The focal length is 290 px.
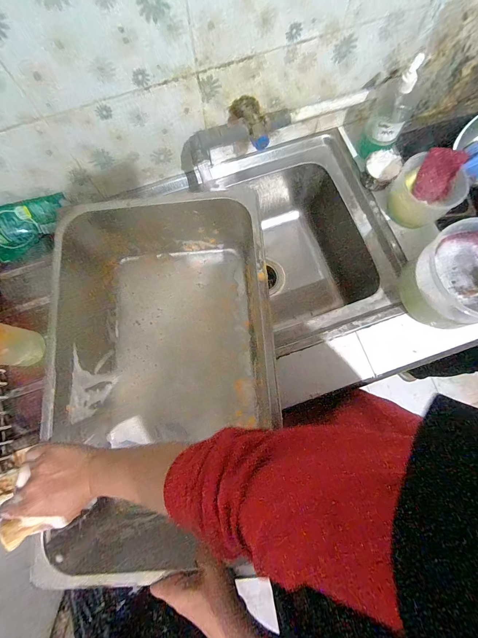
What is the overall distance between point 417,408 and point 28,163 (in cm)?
168.2

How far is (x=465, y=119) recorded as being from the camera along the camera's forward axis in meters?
0.845

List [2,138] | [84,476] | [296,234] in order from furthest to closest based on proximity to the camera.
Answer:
[296,234] > [2,138] > [84,476]

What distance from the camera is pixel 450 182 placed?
0.573m

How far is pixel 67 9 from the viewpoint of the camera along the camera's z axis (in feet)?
1.153

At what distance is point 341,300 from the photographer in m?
0.769

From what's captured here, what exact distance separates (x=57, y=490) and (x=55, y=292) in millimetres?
274

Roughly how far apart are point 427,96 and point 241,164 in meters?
0.516

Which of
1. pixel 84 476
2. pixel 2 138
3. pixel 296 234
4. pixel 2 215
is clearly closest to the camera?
pixel 84 476

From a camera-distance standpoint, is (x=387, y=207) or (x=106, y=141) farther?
(x=387, y=207)

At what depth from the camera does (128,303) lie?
59.0cm

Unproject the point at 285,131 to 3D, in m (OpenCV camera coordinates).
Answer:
(0.105, -0.424, 0.663)

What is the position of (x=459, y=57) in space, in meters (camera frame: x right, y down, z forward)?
(0.502, -0.593, 0.663)

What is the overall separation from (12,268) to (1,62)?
39.3 centimetres

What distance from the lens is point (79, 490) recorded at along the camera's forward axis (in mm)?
378

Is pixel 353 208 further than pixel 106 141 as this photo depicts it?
Yes

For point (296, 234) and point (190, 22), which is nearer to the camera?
point (190, 22)

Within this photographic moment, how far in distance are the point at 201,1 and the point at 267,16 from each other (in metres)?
0.105

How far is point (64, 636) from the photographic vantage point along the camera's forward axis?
795mm

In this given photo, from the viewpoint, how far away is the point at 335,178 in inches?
26.46

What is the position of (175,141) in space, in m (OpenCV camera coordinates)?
(-0.126, -0.349, 0.576)

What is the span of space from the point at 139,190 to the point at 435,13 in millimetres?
654

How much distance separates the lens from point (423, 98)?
74.4 centimetres
